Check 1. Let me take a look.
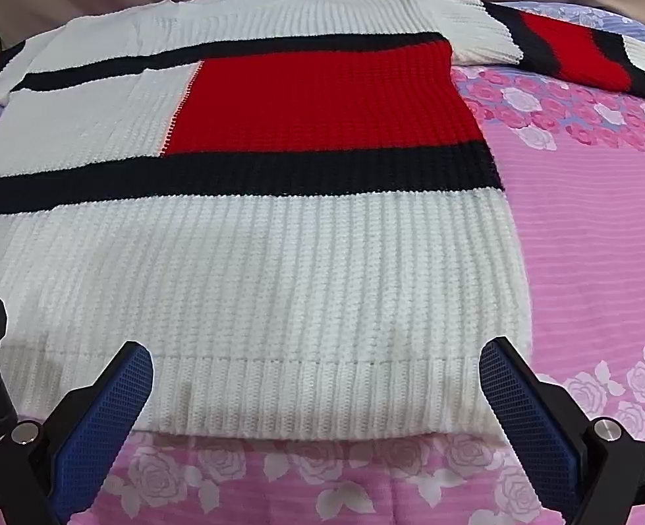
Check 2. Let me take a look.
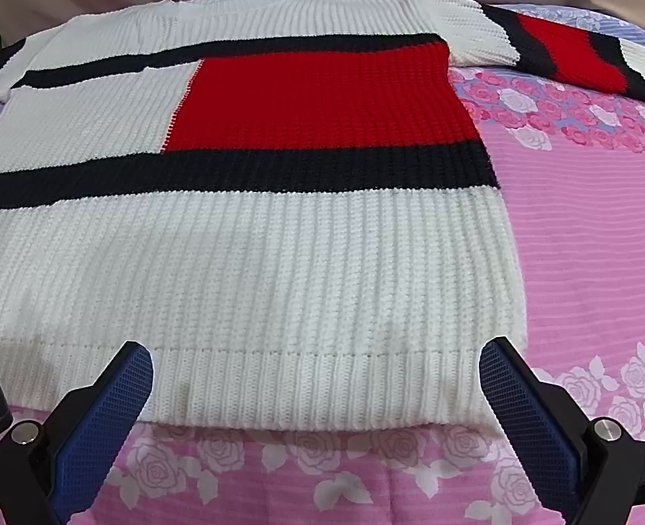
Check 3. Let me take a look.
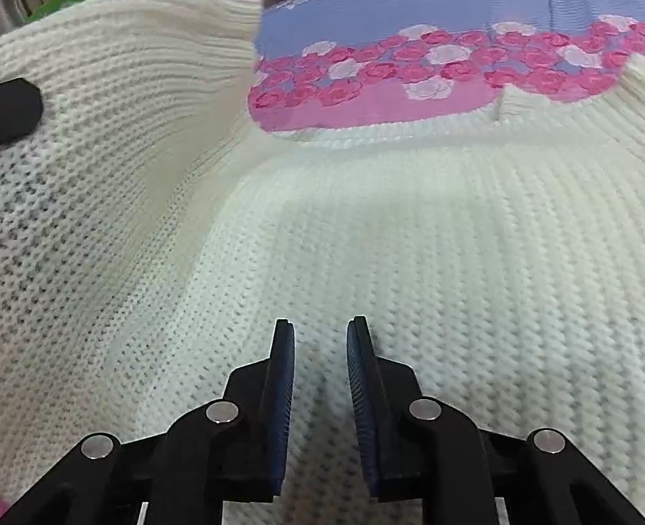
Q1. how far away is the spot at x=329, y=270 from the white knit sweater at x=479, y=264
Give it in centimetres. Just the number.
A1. 5.2

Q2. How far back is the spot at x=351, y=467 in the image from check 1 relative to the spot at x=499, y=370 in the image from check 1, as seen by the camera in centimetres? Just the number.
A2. 4.4

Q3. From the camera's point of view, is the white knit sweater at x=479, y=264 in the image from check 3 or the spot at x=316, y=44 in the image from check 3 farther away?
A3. spot at x=316, y=44 in the image from check 3

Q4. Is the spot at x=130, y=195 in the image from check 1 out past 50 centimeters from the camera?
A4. no

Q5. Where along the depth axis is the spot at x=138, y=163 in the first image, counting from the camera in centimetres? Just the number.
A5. 24.9

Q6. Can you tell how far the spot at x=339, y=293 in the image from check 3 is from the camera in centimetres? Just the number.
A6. 13.7

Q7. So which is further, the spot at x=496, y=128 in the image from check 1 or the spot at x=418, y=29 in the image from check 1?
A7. spot at x=418, y=29 in the image from check 1

